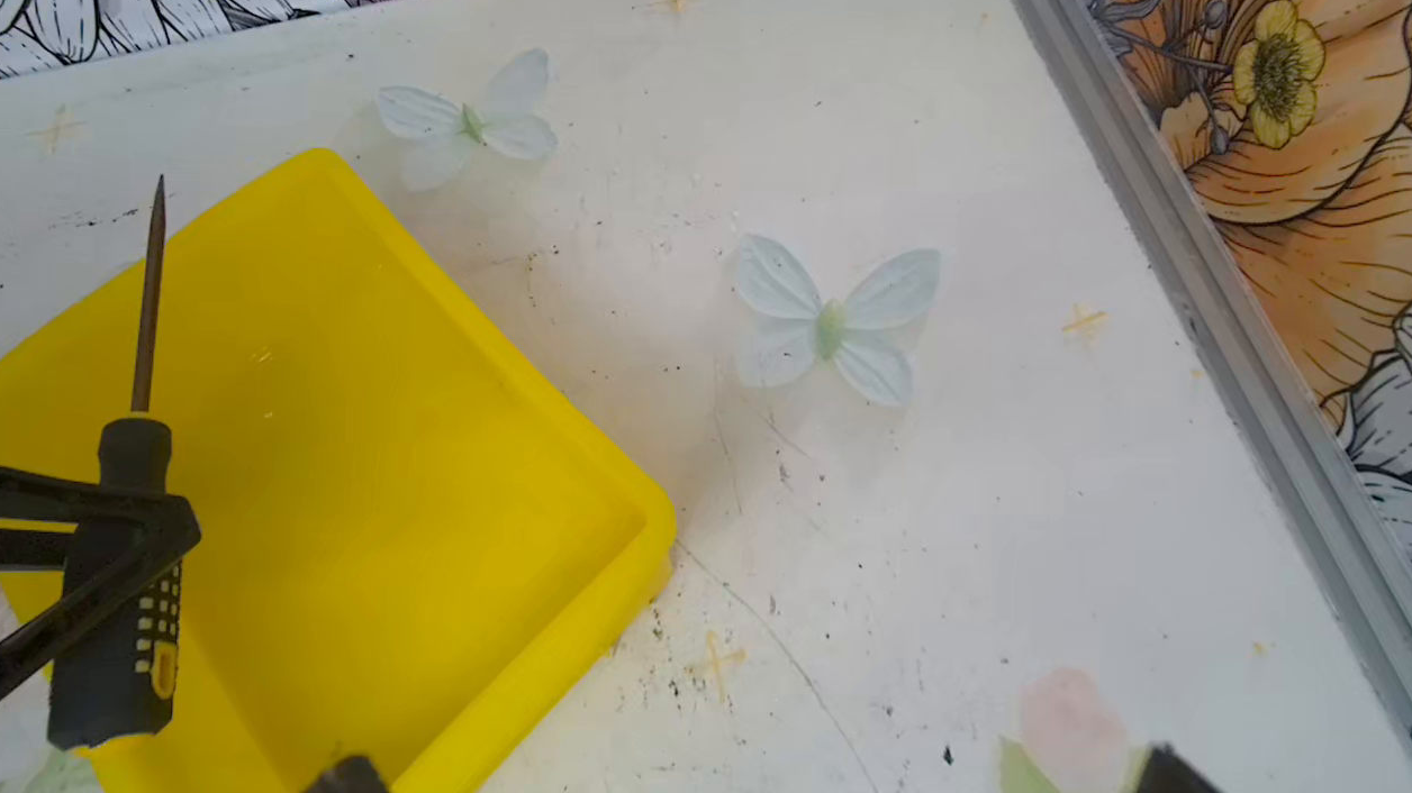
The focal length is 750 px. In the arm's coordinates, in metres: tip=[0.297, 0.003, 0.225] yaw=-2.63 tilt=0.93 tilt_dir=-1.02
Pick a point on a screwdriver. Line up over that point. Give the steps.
Screwdriver: pixel (112, 687)
Where the gripper would land: (779, 771)
Gap right in the picture ~ -0.175 m
Gap up in the picture ~ 0.021 m
Picture right, in the arm's axes = (cos(yaw), sin(yaw)) = (cos(-2.63), sin(-2.63)) = (-0.872, -0.490)
Picture up, in the arm's axes = (-sin(yaw), cos(yaw)) = (0.490, -0.872)
Move = gap right * picture right + gap up * picture up = -0.175 * (-0.872, -0.490) + 0.021 * (0.490, -0.872) = (0.163, 0.067) m
Target = tip + move = (0.297, 0.003) + (0.163, 0.067) = (0.460, 0.070) m
Length of the move = sqrt(0.163**2 + 0.067**2) = 0.176 m
Lined up before the move (within 0.02 m)? 0.176 >= 0.02, so no
